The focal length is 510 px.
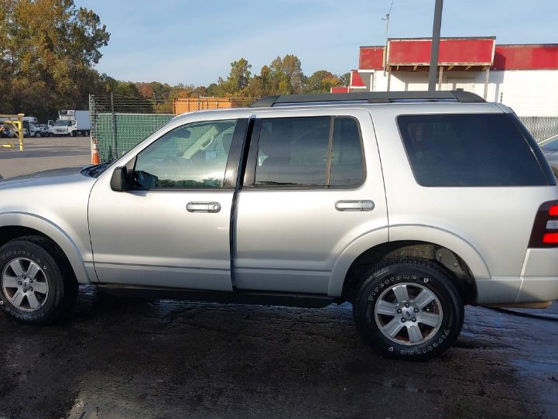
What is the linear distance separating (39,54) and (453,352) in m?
62.0

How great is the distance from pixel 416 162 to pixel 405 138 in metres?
0.21

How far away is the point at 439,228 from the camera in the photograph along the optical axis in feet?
12.0

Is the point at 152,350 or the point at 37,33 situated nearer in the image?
the point at 152,350

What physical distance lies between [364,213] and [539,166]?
4.14ft

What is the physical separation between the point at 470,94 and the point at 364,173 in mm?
1209

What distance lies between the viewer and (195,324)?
4.55 m

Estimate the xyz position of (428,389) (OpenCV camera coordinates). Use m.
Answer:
(1.01, 1.21, 3.48)

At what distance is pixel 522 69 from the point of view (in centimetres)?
2374

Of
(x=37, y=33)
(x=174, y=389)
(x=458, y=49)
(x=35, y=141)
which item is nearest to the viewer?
(x=174, y=389)

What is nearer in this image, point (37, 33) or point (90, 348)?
point (90, 348)

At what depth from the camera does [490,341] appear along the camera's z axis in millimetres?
4319

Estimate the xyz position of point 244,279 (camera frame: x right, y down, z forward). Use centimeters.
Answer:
(-27, 55, 401)

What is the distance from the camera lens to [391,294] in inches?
151

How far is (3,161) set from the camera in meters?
19.3

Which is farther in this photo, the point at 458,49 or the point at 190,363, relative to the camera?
the point at 458,49

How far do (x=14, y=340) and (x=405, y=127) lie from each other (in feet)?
11.7

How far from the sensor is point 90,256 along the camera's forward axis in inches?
166

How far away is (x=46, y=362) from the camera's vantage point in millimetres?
3779

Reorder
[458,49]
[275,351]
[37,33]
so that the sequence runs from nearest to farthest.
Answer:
[275,351]
[458,49]
[37,33]

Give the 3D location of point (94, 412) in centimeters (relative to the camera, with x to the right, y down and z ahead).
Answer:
(-115, 126, 315)

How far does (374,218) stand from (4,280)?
3.18m

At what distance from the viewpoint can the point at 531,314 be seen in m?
4.98
